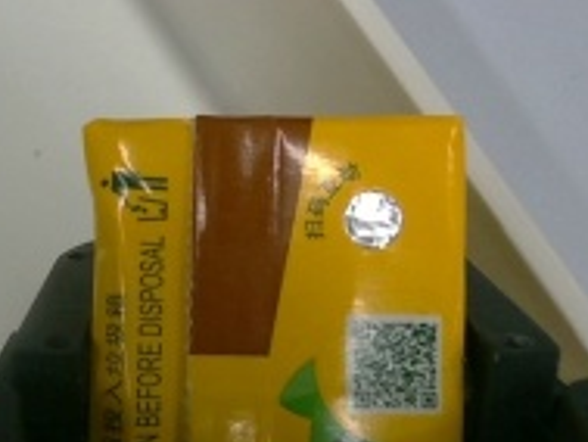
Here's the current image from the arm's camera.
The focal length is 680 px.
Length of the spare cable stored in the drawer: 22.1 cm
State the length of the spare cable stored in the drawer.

22.1 cm

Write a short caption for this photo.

Yellow drink carton between dark gripper jaws

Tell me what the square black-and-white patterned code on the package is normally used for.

Scanning with a phone

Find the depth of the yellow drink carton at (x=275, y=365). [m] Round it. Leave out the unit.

0.07

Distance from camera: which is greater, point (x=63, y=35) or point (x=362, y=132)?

point (x=63, y=35)

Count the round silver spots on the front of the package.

There is one round silver spot.

